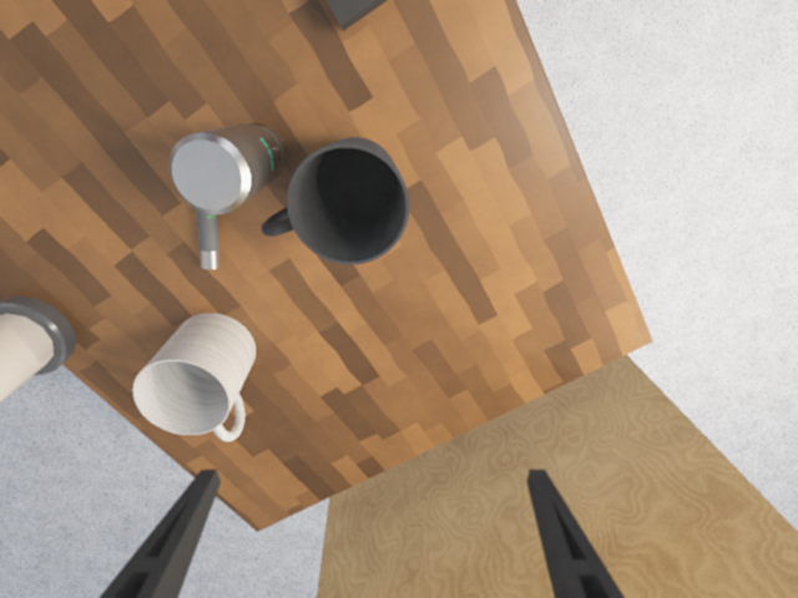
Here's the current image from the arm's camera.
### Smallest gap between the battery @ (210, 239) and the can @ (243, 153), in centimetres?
3.9 centimetres

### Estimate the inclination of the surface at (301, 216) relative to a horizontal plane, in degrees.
88°

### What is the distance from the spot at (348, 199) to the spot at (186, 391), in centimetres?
27.7 centimetres

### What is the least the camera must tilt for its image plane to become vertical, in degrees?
65°

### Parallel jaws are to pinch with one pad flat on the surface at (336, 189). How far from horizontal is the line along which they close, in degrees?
90°

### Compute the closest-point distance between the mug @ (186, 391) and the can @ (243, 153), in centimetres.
15.5 centimetres

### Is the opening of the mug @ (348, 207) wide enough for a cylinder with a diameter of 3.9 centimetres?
yes

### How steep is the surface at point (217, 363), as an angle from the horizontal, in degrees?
90°

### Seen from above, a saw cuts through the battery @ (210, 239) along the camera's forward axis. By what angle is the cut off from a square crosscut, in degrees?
82°

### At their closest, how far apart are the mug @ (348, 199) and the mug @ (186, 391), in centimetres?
13.5 centimetres

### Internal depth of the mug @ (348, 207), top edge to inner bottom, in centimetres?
10.8 centimetres

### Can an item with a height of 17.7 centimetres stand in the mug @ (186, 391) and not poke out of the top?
no

